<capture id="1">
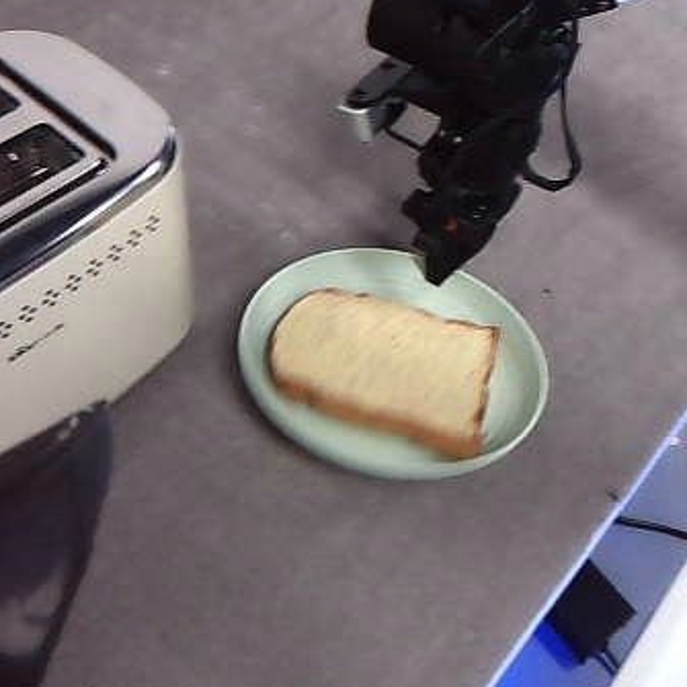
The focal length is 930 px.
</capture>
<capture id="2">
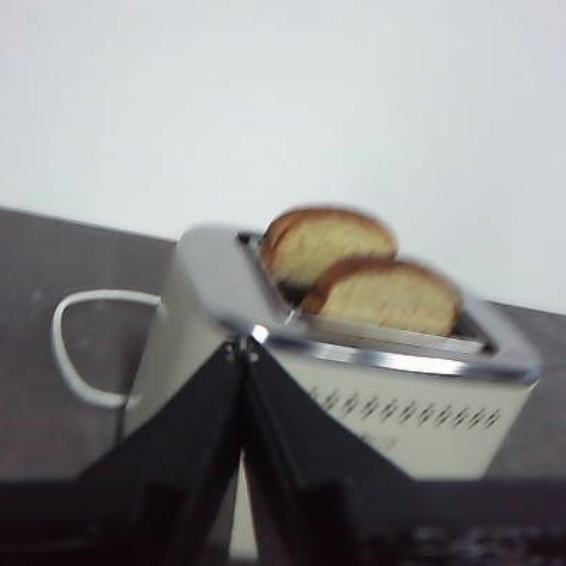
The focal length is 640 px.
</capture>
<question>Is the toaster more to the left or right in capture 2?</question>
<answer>right</answer>
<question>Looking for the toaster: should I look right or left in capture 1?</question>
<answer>left</answer>
